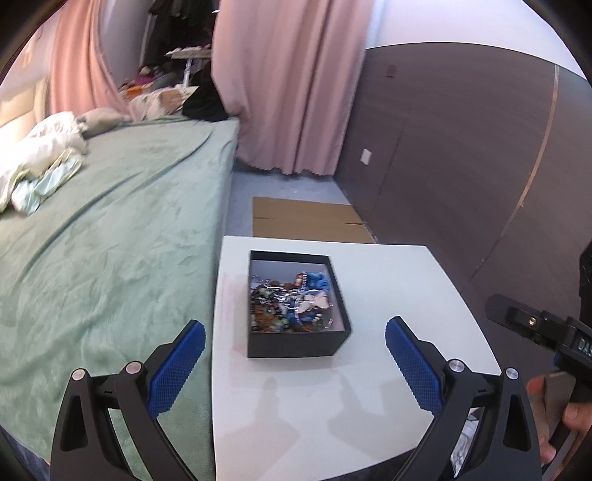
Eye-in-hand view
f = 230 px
- the point at (x=228, y=211) to the black open box seen at (x=296, y=343) dist: 114.5 centimetres
- the green blanket seen at (x=110, y=241) range from camera: 31.4 centimetres
- depth of the black open box seen at (x=296, y=343): 21.5 centimetres
- the dark wall panel seen at (x=463, y=155) depth: 66.3 centimetres
- farther from camera (the small white table seen at (x=407, y=296) vs the point at (x=417, y=208)): The point at (x=417, y=208)
- the point at (x=184, y=73) camera distance: 122.5 centimetres
- viewer distance to the point at (x=451, y=345): 27.4 centimetres
